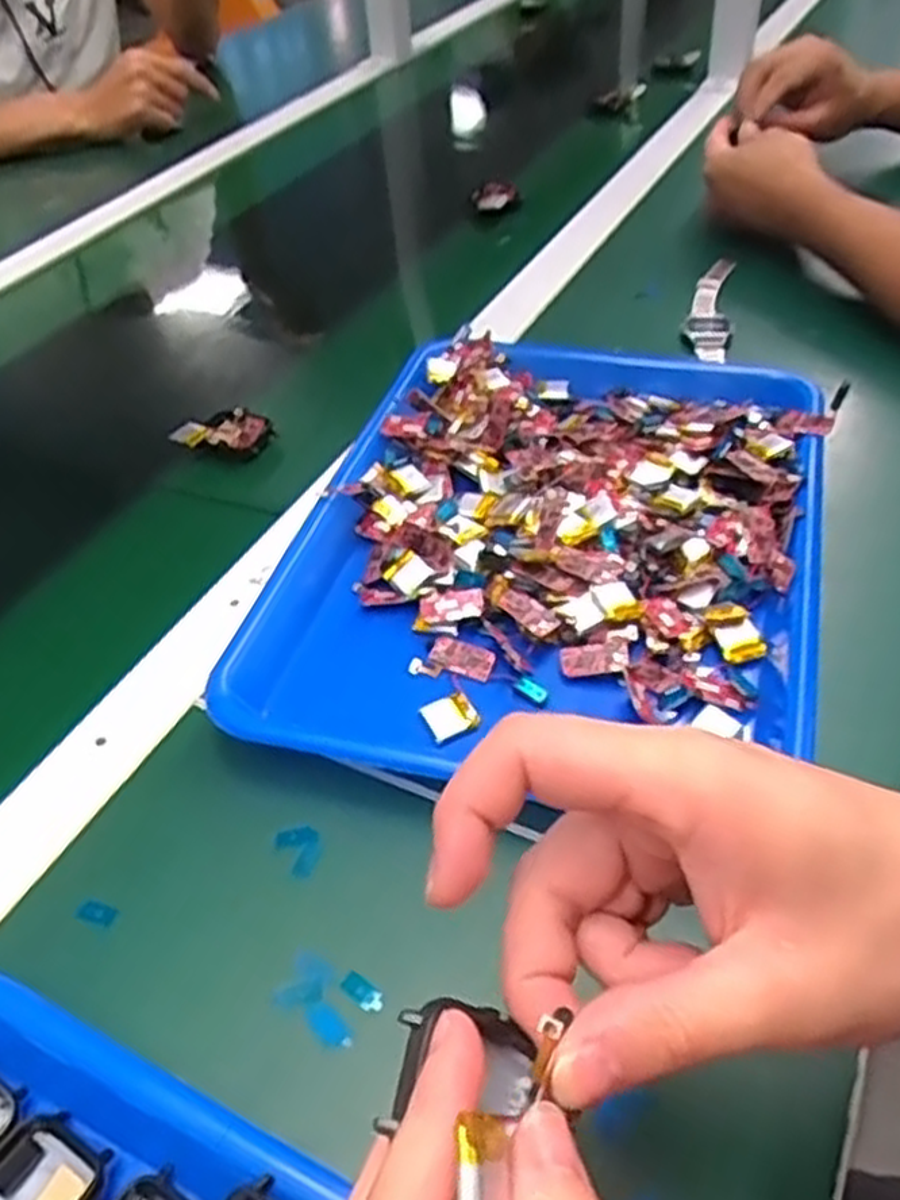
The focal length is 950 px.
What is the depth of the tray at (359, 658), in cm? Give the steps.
Endpoints: (205, 686), (816, 686)
Physical size: about 31.5 cm
Apparent size = 816 - 205 = 611 px
Depth = focal length * physical size / apparent size = 950 * 31.5 / 611 = 49.0 cm
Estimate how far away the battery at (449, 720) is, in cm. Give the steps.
Endpoints: (427, 727), (474, 706)
Physical size: about 2.3 cm
Apparent size = sqrt((474 - 427)^2 + (727 - 706)^2) = 51 px
Depth = focal length * physical size / apparent size = 950 * 2.3 / 51 = 42.8 cm
